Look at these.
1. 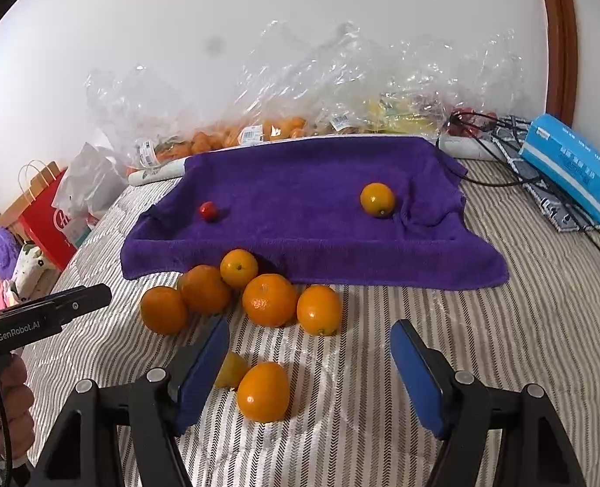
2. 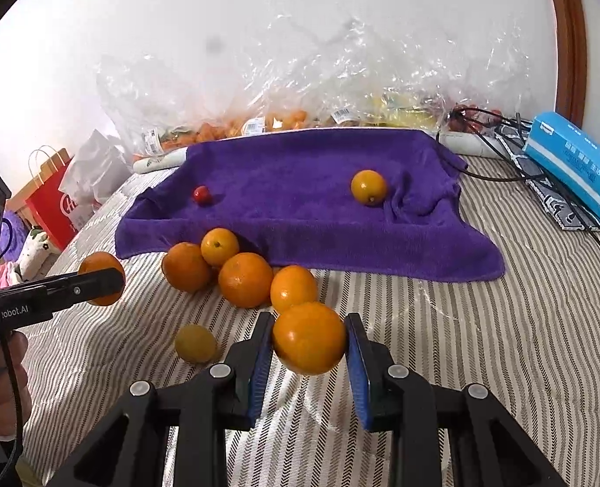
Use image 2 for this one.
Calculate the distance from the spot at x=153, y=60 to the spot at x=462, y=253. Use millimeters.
503
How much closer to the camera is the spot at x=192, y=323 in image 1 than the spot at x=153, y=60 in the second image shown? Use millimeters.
103
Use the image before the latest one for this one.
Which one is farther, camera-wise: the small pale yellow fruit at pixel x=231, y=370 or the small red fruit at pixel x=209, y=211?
small red fruit
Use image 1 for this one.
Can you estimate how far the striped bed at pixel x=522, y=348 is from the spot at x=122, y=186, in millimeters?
797
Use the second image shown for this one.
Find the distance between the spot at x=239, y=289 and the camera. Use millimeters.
181
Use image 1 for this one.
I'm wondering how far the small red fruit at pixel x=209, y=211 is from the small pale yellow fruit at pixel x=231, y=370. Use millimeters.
197
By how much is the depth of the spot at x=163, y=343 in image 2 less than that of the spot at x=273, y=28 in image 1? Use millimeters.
156
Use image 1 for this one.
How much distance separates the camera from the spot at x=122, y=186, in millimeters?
577
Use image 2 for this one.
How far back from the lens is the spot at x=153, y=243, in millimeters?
264
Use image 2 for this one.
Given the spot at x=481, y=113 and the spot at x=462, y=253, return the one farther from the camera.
spot at x=481, y=113
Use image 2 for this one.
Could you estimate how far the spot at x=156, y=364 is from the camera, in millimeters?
167
